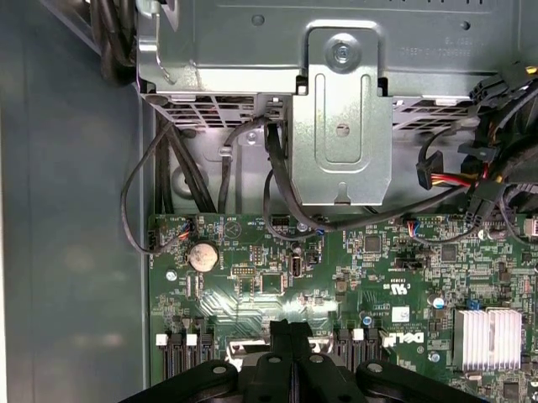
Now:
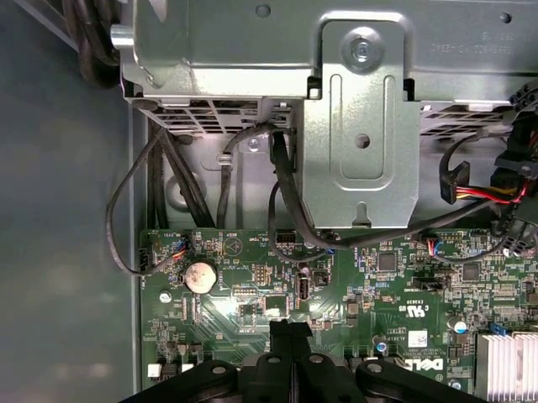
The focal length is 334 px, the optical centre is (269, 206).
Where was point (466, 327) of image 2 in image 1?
[444, 303]
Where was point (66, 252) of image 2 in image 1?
[89, 226]
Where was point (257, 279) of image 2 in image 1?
[254, 259]
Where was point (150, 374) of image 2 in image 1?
[158, 343]
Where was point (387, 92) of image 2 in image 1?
[364, 89]
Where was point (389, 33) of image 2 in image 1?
[365, 38]
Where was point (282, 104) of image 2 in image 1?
[275, 99]
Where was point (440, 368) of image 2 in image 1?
[421, 341]
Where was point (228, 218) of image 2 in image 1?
[228, 205]
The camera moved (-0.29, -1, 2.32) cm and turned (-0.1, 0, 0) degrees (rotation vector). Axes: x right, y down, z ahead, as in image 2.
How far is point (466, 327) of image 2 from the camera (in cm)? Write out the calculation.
In image 1: (444, 303)
Lens distortion: small
Corrected for the turn = (444, 303) rotated by (0.1, 0, 0) degrees = (444, 302)
Shift in y = 302 − 327 = -25 px
Pixels from centre = 302 − 206 = 96 px
Depth = (focal length × move down − pixels from centre × move ahead) / shift = (334 × (-1) − 96 × 2.32) / (-25) = (-334 − 222.72) / (-25) = -556.72 / (-25) = 22.3 cm
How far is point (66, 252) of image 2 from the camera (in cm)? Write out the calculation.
In image 1: (89, 226)
Lens distortion: small
Corrected for the turn = (89, 226) rotated by (0.1, 0, 0) degrees = (89, 225)
Shift in y = 225 − 252 = -27 px
Pixels from centre = 225 − 206 = 19 px
Depth = (focal length × move down − pixels from centre × move ahead) / shift = (334 × (-1) − 19 × 2.32) / (-27) = (-334 − 44.08) / (-27) = -378.08 / (-27) = 14.0 cm
